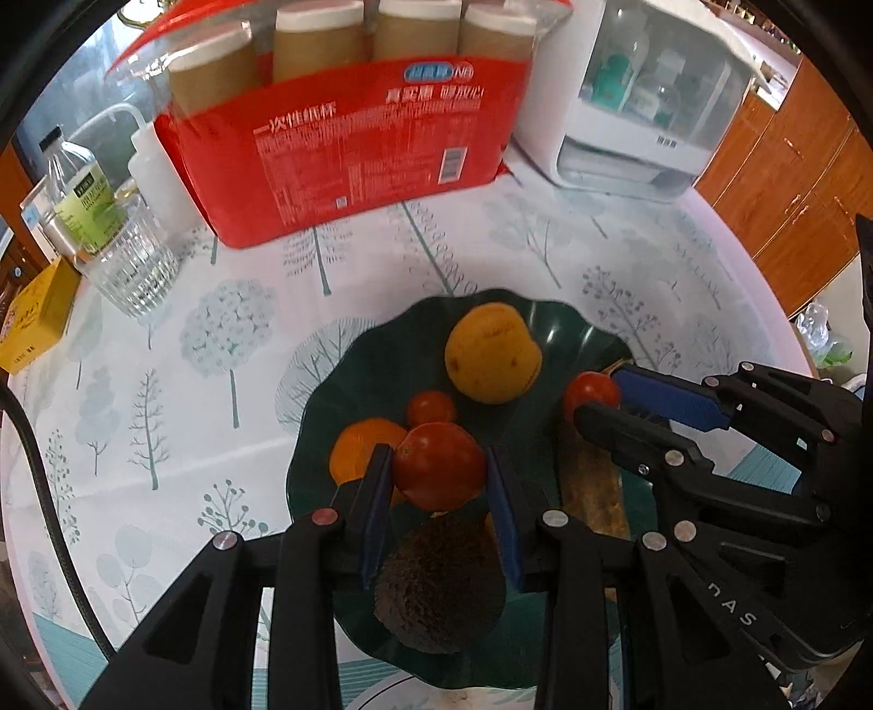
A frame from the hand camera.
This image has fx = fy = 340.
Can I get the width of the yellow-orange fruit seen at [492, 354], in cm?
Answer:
approximately 5.0 cm
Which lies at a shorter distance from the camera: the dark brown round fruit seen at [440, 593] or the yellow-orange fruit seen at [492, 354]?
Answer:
the dark brown round fruit
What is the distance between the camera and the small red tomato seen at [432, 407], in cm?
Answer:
approximately 17.8 cm
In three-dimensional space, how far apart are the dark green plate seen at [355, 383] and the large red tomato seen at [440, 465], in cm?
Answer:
approximately 9.3 cm
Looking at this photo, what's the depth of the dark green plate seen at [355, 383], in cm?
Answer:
approximately 18.8 cm
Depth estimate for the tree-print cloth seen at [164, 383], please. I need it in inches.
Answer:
approximately 7.7 in
